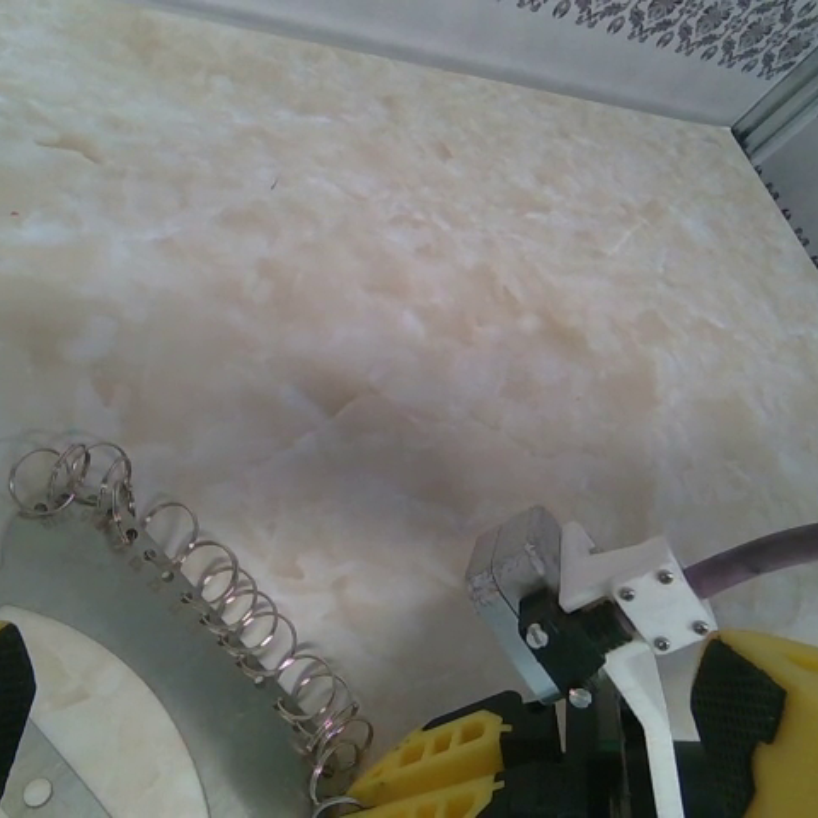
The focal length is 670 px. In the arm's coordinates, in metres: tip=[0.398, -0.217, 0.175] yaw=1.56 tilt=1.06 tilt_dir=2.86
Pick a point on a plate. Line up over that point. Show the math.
Plate: pixel (147, 684)
Spot straight below the gripper: (150, 748)
Offset right in the image ≈ -0.003 m
Offset up in the image ≈ 0.020 m
Image right, in the arm's axes = (cos(yaw), sin(yaw)) = (cos(1.56), sin(1.56)) = (0.011, 1.000)
Image up, in the arm's axes = (-sin(yaw), cos(yaw)) = (-1.000, 0.011)
Move = offset right * image right + offset up * image up = -0.003 * (0.011, 1.000) + 0.020 * (-1.000, 0.011) = (-0.020, -0.003) m
New position = tip + move = (0.398, -0.217) + (-0.020, -0.003) = (0.378, -0.220) m
Length of the move = sqrt((-0.020)^2 + (-0.003)^2) = 0.02022 m
Lined up before moving (within 0.02 m)? 0.02022 >= 0.02, so no
